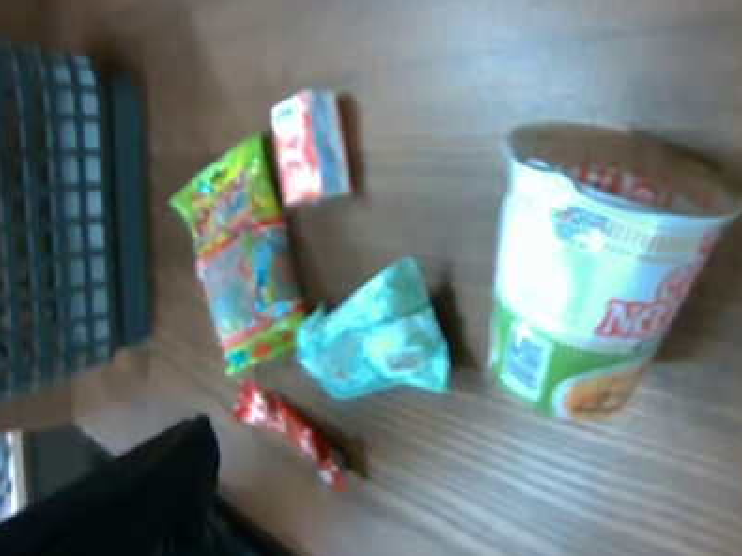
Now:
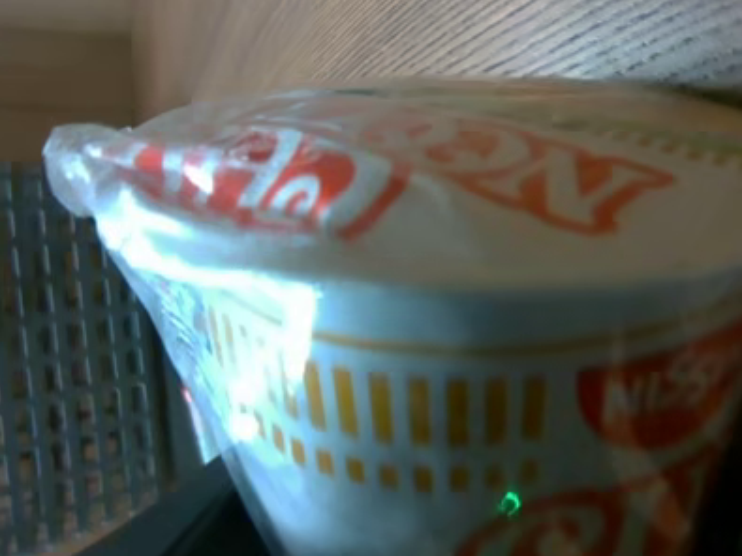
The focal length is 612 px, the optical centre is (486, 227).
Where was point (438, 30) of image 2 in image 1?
[536, 64]
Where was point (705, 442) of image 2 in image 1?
on the gripper
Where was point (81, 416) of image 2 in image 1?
[48, 281]
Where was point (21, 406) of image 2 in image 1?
out of view
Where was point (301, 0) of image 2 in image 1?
out of view
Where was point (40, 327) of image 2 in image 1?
[12, 198]
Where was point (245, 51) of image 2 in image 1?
[304, 2]
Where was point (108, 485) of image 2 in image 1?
[68, 344]
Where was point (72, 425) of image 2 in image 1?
[39, 289]
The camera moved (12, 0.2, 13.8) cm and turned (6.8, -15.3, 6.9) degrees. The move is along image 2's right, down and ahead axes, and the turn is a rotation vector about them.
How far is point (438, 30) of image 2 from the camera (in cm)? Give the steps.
Match in image 1: (536, 64)
Lens distortion: small
Corrected for the turn = (536, 64) rotated by (-6.8, 15.3, -6.9) degrees = (688, 118)
Disparity in x = 688 - 438 = 250 px
Pixels from centre = 688 - 486 = 202 px
Depth = (focal length * move right - pixels from centre * move ahead) / disparity = (612 * 12 - 202 * 13.8) / 250 = (7344 - 2787.6) / 250 = 4556.4 / 250 = 18.2 cm
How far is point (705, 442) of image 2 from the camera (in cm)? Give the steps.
Match in image 1: it moves with the camera, so can't triangulate
Depth ≈ 6.4 cm
